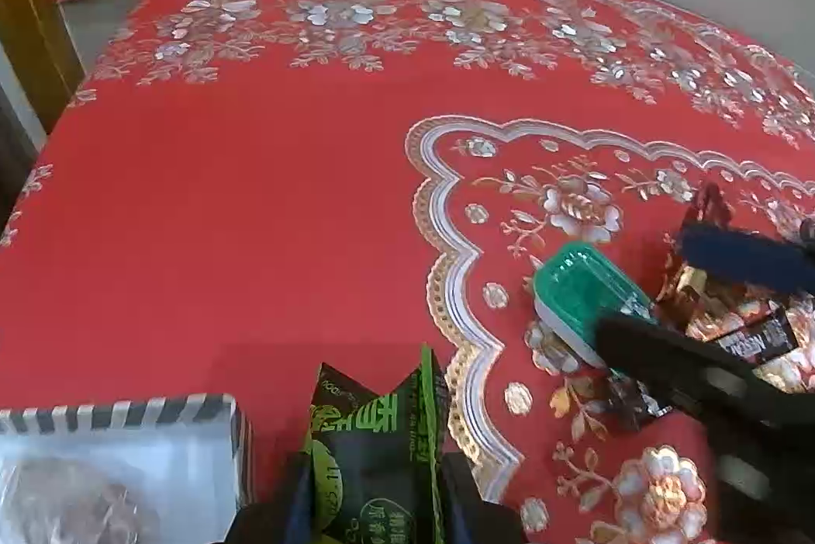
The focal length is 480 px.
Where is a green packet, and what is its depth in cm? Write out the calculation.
Pixel: (374, 448)
Edges: (315, 487), (437, 483)
Size in pixels = √((437 − 315)² + (487 − 483)²) = 122 px
Real size ≈ 2.8 cm
Distance = focal length × real size ÷ size in pixels = 480 × 2.8 ÷ 122 = 11.0 cm
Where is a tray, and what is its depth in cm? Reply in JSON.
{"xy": [189, 448], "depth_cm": 15.0}
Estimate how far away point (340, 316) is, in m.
0.186
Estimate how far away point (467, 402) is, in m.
0.174
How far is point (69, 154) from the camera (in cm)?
22.1
